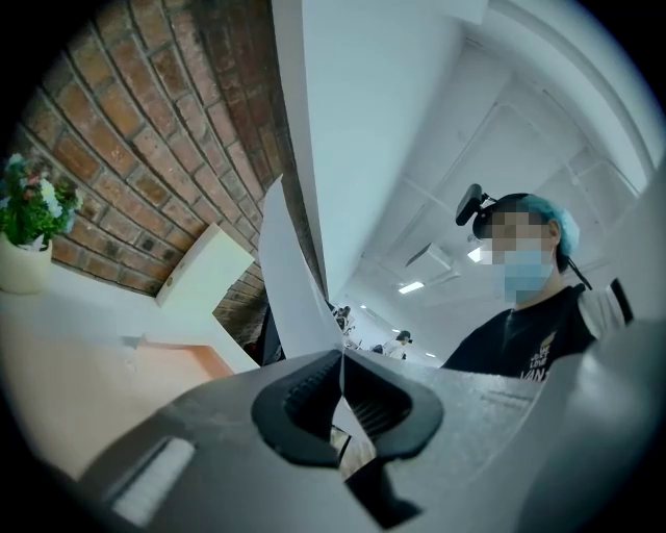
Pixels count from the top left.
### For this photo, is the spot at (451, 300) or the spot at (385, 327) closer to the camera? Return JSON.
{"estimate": "spot at (451, 300)"}

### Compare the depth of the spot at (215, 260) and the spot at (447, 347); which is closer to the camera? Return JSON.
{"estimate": "spot at (215, 260)"}

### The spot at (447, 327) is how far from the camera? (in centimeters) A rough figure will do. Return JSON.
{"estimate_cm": 426}

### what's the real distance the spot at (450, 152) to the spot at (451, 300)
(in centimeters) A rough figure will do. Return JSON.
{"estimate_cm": 323}

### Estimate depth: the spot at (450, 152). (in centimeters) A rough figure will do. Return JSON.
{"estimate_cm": 125}

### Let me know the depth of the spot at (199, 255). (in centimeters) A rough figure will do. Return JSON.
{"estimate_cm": 37}

